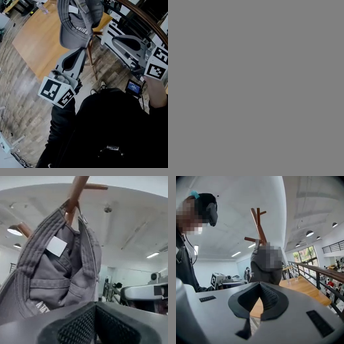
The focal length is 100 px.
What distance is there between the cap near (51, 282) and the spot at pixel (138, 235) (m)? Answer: 4.8 meters
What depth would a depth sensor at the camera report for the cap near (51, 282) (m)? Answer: 0.2 meters
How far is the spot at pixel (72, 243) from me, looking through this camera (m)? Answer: 0.2 meters
